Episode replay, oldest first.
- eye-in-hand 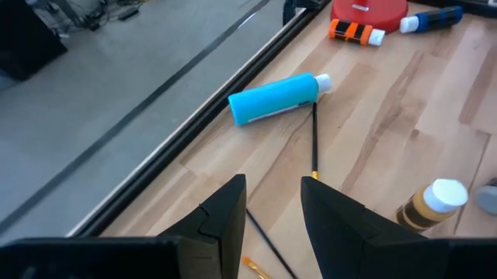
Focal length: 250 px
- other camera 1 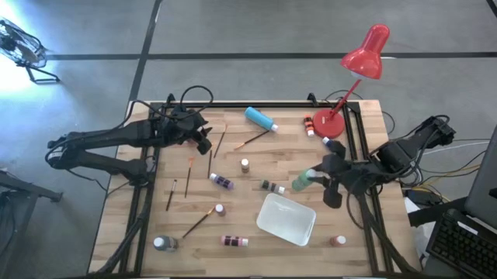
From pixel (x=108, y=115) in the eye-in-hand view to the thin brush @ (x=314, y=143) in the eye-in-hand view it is 1.67 m.
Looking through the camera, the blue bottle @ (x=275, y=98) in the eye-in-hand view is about 0.38 m away.
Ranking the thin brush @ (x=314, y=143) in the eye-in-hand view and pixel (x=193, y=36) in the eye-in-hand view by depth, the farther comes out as pixel (x=193, y=36) in the eye-in-hand view.
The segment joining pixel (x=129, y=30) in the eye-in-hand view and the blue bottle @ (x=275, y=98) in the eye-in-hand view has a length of 2.30 m.
